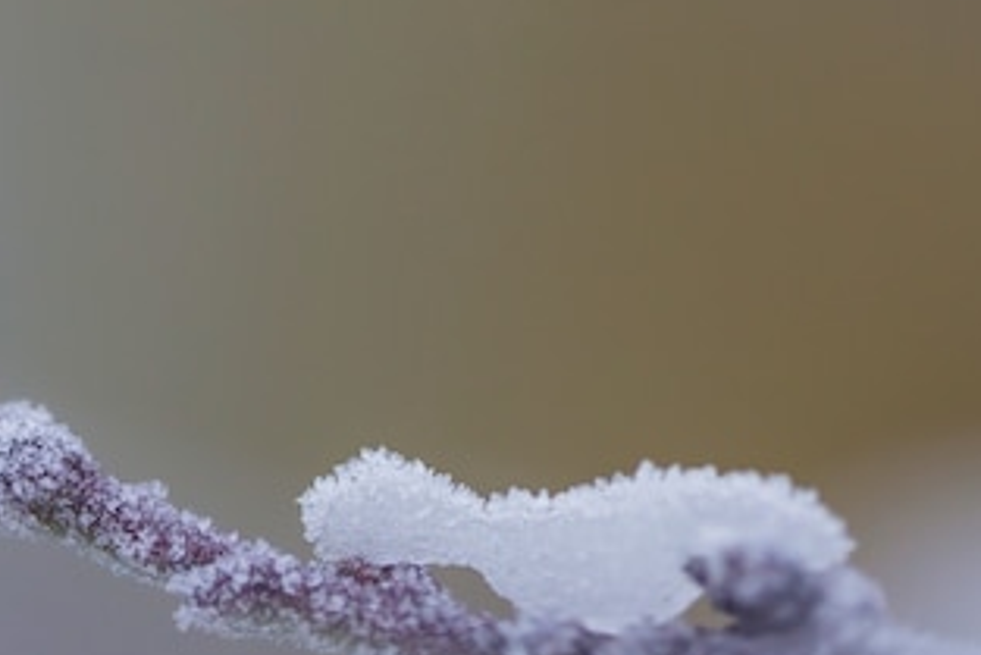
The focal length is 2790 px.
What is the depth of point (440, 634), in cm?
8.1
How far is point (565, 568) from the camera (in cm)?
8.3
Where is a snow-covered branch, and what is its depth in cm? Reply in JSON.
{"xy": [515, 550], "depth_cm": 8.3}
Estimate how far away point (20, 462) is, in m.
0.079
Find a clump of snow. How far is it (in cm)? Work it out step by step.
Position in the image: (571, 534)
Edges: (302, 515), (847, 546)
Size in pixels = sqrt((847 - 302)^2 + (546 - 515)^2) = 546 px
True size: about 1.6 cm
Depth = focal length * true size / size in pixels = 2790 * 1.6 / 546 = 8.2 cm
